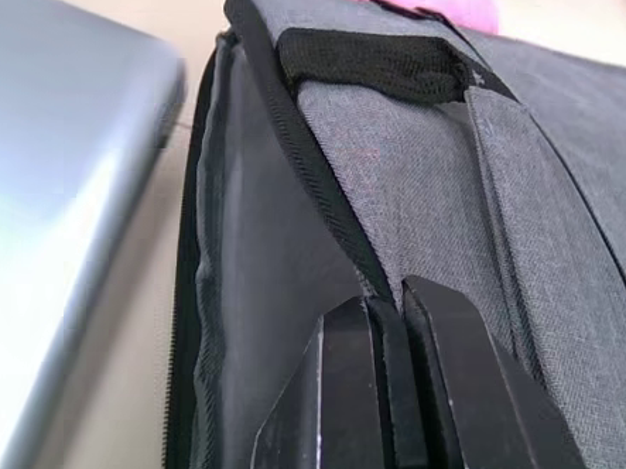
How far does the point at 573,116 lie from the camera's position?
7.63 inches

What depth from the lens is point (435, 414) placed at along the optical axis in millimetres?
62

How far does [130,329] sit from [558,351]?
155 millimetres

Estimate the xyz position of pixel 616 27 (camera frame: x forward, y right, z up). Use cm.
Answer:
(41.8, 23.1, 15.7)

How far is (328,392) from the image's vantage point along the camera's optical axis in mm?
64

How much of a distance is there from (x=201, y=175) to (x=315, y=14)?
6.2cm

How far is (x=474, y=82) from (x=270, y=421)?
118 mm

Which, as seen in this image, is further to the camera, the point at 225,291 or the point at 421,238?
the point at 225,291

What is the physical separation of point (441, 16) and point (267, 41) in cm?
8.7

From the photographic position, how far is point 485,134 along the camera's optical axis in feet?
0.45

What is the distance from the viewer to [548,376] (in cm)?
9.5

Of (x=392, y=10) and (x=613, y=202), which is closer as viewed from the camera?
(x=613, y=202)

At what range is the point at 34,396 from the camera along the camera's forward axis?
0.14 m

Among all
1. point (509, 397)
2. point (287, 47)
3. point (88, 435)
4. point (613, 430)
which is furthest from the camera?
point (88, 435)

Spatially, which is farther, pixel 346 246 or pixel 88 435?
pixel 88 435

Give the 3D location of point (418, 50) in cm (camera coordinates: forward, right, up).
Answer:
(15.4, 2.9, 5.1)

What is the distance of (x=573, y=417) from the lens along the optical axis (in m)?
0.09

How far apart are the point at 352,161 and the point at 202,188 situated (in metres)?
0.08

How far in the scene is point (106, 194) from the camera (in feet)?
0.61

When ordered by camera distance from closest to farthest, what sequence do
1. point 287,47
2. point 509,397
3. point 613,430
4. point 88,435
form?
1. point 509,397
2. point 613,430
3. point 287,47
4. point 88,435

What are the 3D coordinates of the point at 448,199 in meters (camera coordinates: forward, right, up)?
(0.125, 0.030, 0.008)

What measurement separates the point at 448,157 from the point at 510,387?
0.08 m

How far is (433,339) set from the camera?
0.232 feet
